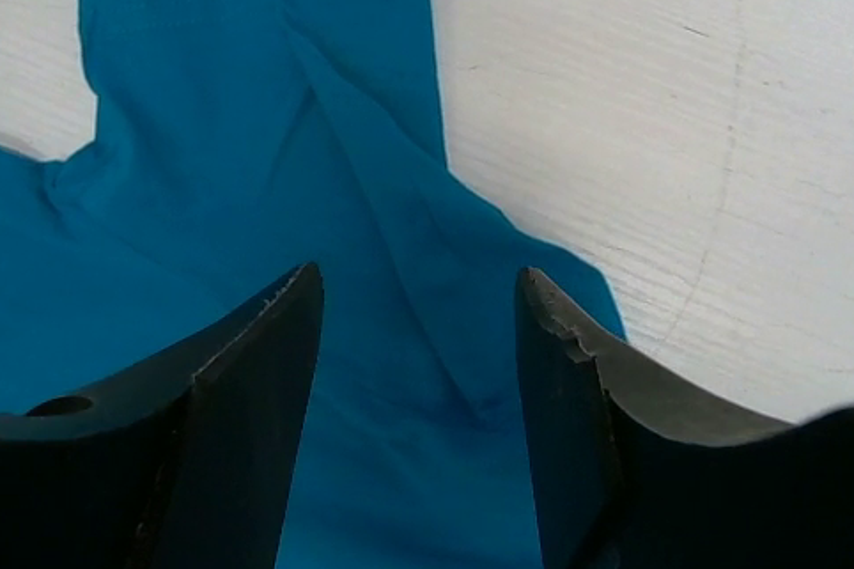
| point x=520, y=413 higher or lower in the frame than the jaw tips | lower |
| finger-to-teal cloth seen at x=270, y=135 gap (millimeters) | 97 |
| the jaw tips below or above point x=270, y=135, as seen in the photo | below |
